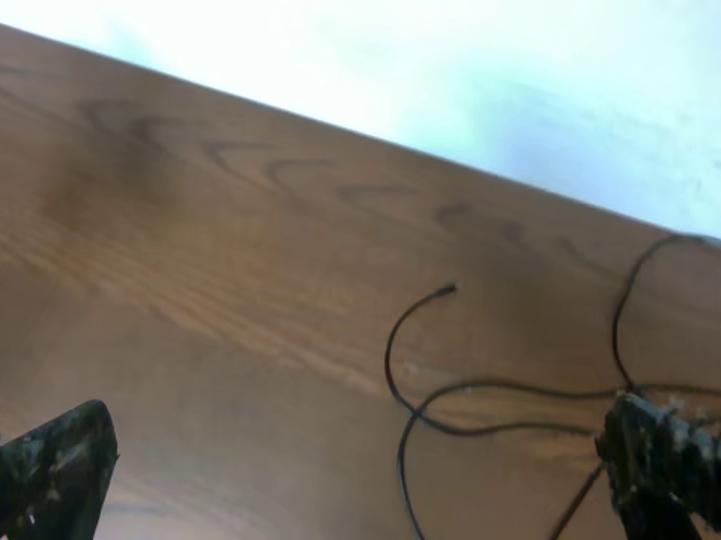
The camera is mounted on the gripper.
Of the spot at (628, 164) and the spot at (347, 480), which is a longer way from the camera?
The spot at (628, 164)
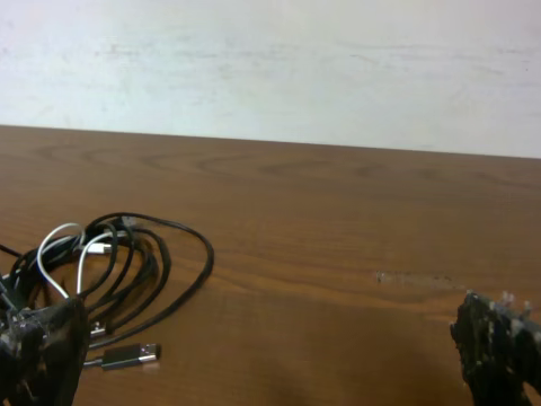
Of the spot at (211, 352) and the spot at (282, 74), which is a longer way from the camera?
The spot at (282, 74)
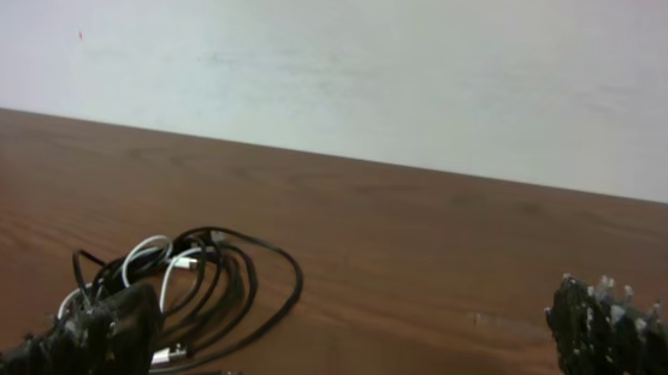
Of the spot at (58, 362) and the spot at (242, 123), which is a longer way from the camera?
The spot at (242, 123)
